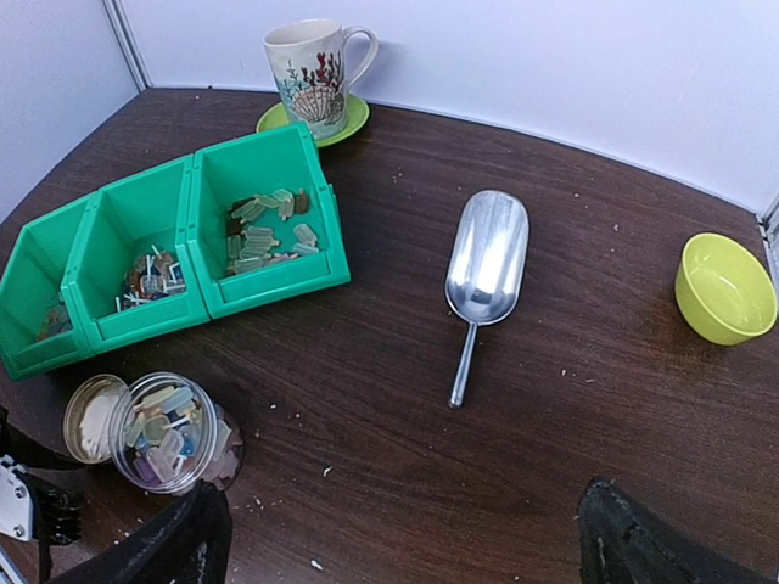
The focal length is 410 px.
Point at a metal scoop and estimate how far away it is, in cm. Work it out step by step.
Pixel: (491, 243)
Endpoints: (446, 293), (514, 307)
Size in pixels = sqrt((514 - 446)**2 + (307 - 293)**2) = 69 px
Actual size ~ 5.4 cm
Depth = focal length * actual size / size in pixels = 410 * 5.4 / 69 = 32.1 cm
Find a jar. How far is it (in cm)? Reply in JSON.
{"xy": [172, 438], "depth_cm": 23.9}
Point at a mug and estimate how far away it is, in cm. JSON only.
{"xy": [304, 49], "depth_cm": 38.7}
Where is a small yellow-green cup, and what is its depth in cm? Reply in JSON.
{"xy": [726, 297], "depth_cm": 31.9}
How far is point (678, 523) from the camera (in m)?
0.224
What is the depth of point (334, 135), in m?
0.496
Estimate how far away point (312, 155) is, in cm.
35.5
